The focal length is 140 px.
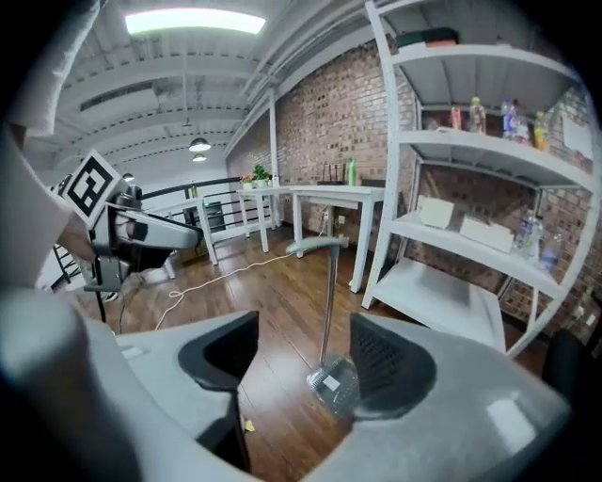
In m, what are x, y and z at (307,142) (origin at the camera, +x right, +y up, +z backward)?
(0.072, 1.390, -1.710)

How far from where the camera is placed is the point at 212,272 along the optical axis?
1.314 meters

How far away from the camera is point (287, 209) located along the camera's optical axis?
255.2 cm

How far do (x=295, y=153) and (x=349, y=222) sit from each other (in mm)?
1355

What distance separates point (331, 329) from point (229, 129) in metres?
6.064

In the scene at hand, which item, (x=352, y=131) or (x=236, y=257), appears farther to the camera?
(x=236, y=257)

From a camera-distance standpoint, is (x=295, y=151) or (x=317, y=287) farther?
(x=295, y=151)

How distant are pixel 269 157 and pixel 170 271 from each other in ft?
8.355

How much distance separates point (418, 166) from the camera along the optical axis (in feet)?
2.735

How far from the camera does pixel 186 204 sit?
1114mm

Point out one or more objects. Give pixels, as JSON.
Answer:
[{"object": "dustpan", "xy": [334, 385]}]

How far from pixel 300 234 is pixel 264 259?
1.612 ft

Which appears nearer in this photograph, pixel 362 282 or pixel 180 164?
pixel 362 282

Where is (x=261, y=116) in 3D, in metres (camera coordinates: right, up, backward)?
(-0.874, 2.733, -2.380)

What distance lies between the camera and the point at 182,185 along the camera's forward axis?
64.24 inches

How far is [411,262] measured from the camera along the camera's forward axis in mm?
1048

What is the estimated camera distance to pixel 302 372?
1.793 ft

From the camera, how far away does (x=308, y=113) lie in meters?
1.513
